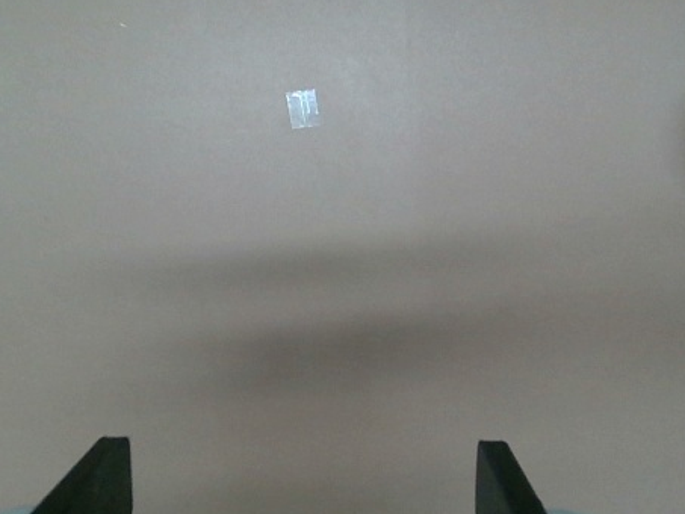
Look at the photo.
Between the spot at [484, 492] and the spot at [590, 52], the one that lies farther from the camera is the spot at [590, 52].
The spot at [67, 173] is at a depth of 48 centimeters.
The distance separating the spot at [275, 173] and the spot at [590, 52] is roughly 28 centimeters.
The camera's distance to the spot at [201, 387] comes out to 52 centimeters.
The distance between the lens and the spot at [275, 173] is 49 centimeters.
Seen from the camera, the spot at [592, 61] lies at a depth of 48 centimeters.
The camera sees the spot at [53, 74] at a depth of 47 centimeters.
